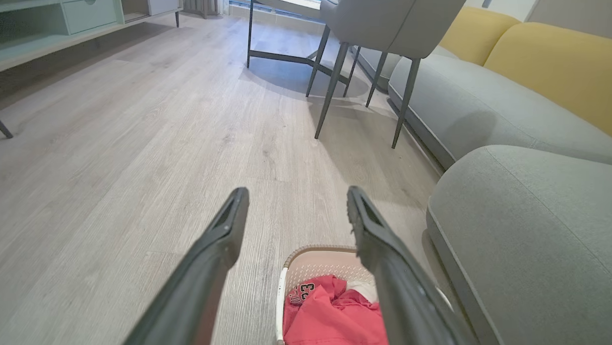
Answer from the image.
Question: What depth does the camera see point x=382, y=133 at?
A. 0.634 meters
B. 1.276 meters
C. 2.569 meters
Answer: B

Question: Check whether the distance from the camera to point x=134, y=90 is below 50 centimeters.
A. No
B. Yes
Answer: A

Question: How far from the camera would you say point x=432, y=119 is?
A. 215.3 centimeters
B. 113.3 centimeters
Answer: B

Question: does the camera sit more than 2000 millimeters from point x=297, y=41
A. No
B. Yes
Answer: B

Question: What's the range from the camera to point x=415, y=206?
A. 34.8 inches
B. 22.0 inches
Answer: A

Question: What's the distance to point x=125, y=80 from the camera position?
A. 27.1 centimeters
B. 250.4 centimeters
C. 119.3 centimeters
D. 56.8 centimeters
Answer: C

